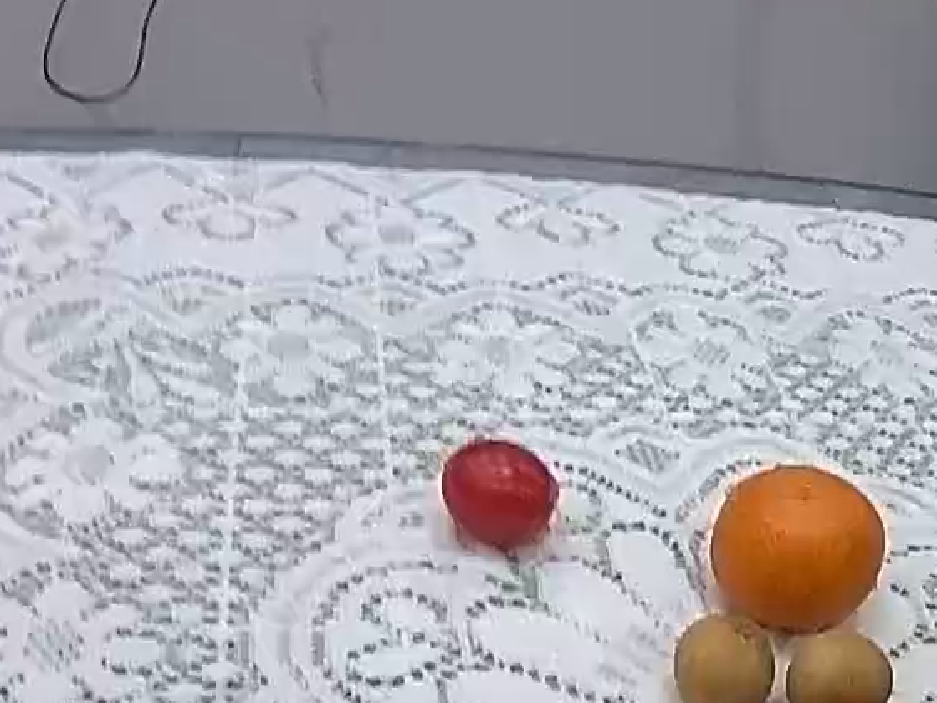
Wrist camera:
Q: Going left to right through the image, is the small red tomato at 501,487 the first of the orange at 797,541 and the small red tomato at 501,487 you would count?
A) no
B) yes
A: B)
Q: Which of the small red tomato at 501,487 or the orange at 797,541 would come nearer the other if slid leftward in the camera's view?
A) the small red tomato
B) the orange
A: B)
